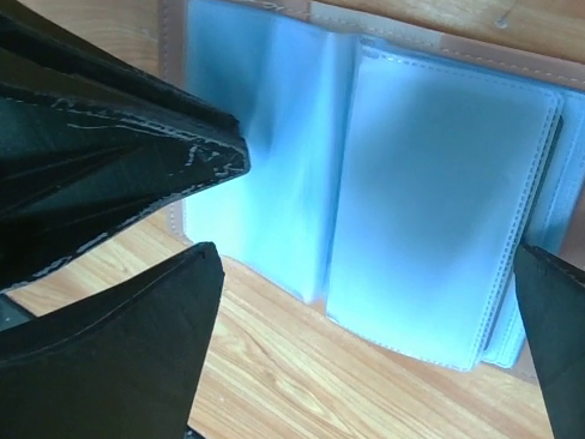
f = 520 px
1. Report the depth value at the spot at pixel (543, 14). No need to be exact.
It's roughly 0.12 meters from the lens.
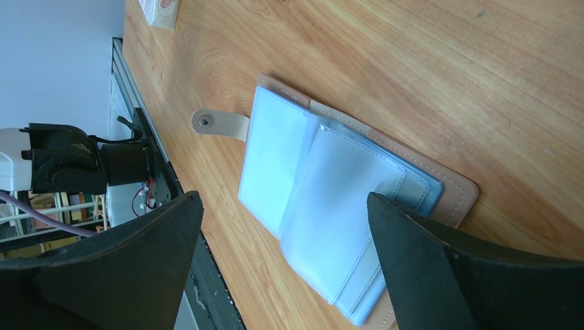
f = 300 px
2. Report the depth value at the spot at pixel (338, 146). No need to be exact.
It's roughly 0.16 meters from the lens.
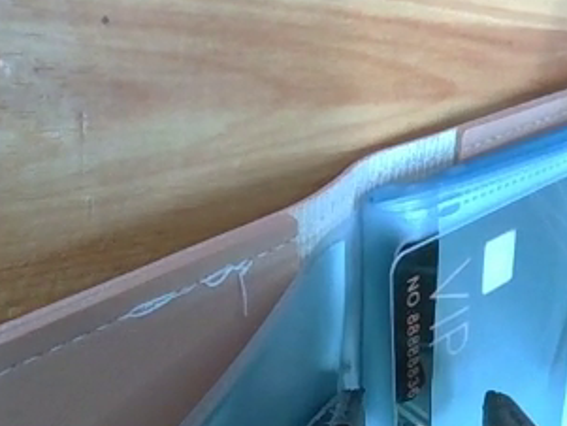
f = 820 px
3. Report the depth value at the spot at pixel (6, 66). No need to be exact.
It's roughly 0.10 meters from the lens.
